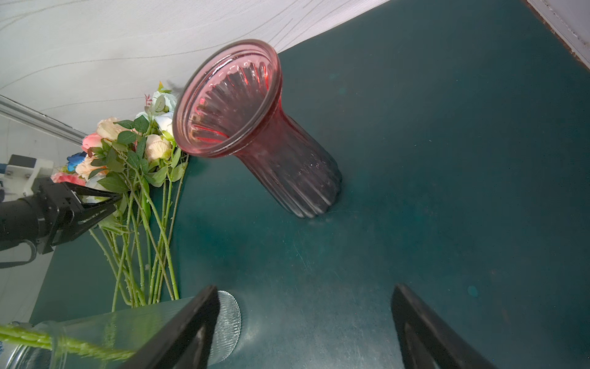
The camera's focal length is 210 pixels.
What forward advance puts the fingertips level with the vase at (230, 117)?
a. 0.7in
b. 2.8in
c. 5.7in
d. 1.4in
c. 5.7in
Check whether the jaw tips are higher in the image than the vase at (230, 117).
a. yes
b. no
b. no
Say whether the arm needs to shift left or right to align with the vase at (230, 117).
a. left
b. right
a. left
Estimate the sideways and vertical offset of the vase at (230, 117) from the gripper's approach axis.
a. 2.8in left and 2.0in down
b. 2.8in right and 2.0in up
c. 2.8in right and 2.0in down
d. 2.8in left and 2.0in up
d. 2.8in left and 2.0in up
